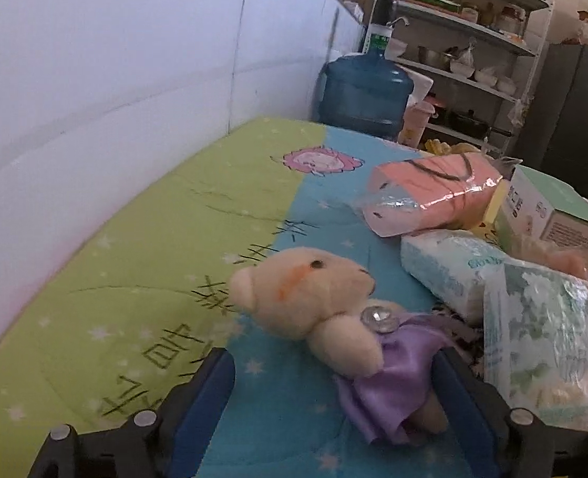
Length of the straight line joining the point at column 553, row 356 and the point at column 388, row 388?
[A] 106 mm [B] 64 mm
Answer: B
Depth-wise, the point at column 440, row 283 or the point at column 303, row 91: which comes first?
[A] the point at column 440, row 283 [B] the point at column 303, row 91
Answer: A
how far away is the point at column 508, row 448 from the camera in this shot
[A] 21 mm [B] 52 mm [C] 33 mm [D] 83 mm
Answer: B
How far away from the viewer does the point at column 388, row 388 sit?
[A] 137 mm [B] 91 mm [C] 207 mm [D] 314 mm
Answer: B
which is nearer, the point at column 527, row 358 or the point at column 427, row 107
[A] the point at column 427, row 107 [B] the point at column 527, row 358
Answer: B
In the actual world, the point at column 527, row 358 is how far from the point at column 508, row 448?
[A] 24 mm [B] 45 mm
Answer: B
